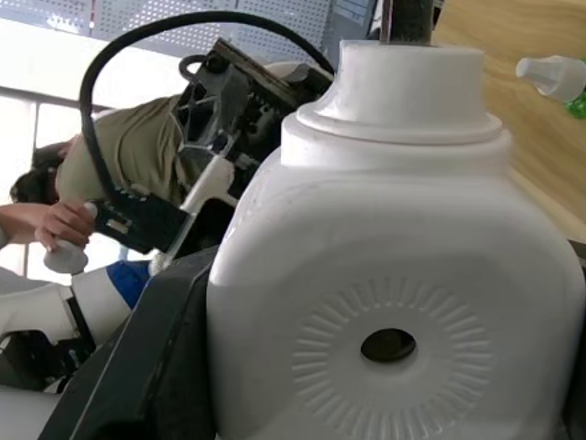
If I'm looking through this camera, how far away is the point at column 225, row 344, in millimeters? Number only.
76

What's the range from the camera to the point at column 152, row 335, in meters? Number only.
0.068

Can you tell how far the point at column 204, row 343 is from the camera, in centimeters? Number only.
7.7

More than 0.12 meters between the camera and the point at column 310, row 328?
no

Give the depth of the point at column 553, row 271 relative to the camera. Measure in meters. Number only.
0.069

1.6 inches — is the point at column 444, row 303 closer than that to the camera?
no

